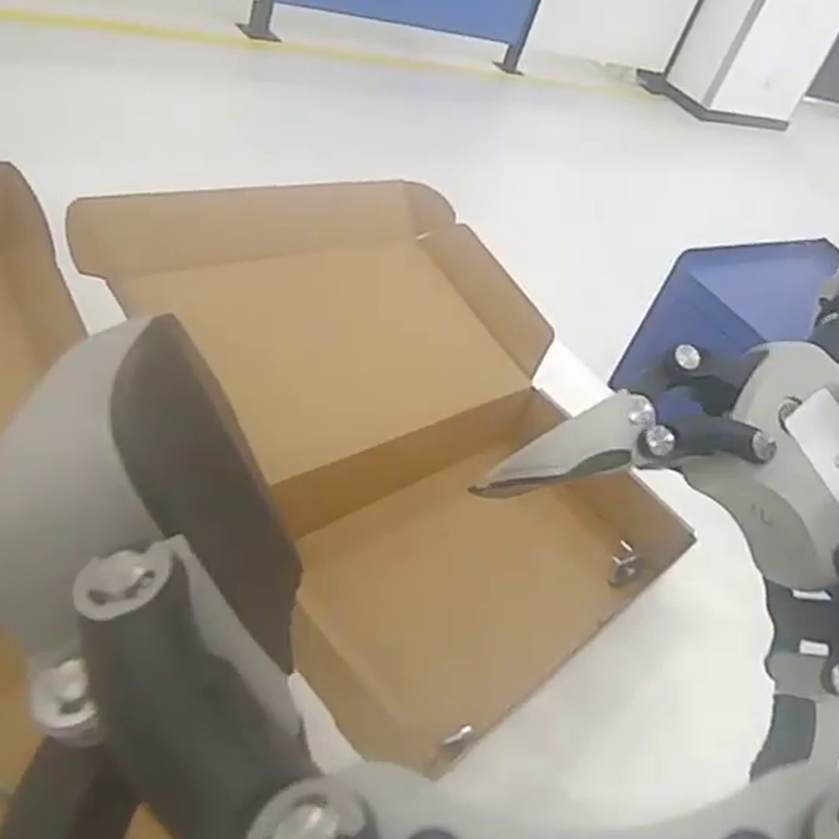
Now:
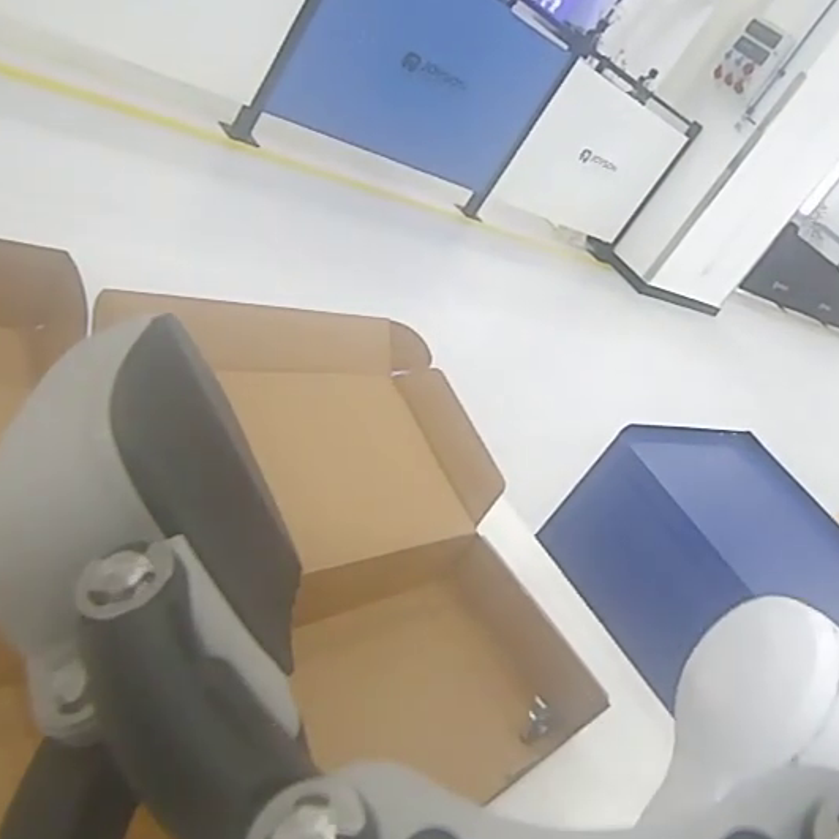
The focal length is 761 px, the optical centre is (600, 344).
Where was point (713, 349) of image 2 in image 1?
[784, 164]
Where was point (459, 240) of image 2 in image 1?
[502, 99]
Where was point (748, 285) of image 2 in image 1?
[816, 91]
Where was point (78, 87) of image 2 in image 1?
[88, 17]
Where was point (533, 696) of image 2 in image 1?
[616, 539]
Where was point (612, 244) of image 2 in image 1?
[663, 73]
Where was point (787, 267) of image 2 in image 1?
out of view
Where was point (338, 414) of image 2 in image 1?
[364, 288]
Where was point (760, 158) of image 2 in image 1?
out of view
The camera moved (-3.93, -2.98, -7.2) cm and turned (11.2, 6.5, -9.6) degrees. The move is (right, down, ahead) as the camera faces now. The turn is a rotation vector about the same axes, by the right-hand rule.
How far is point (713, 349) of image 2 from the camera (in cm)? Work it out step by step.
Match in image 1: (784, 164)
Lens distortion: small
Corrected for the turn = (784, 164) rotated by (-11.2, -6.5, 9.6) degrees = (706, 342)
Disparity in x = 706 − 713 = -7 px, too small to triangulate
Depth ≈ 492.5 cm
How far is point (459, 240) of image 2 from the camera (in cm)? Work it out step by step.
Match in image 1: (502, 99)
Lens distortion: small
Corrected for the turn = (502, 99) rotated by (-11.2, -6.5, 9.6) degrees = (448, 232)
Disparity in x = 448 − 459 = -11 px
Pixels from centre = 448 − 600 = -152 px
Depth = (focal length × move right − pixels from centre × move ahead) / disparity = (761 × (-3.93) − (-152) × (-7.2)) / (-11) = (-2990.73 − 1094.4) / (-11) = -4085.13 / (-11) = 371.4 cm
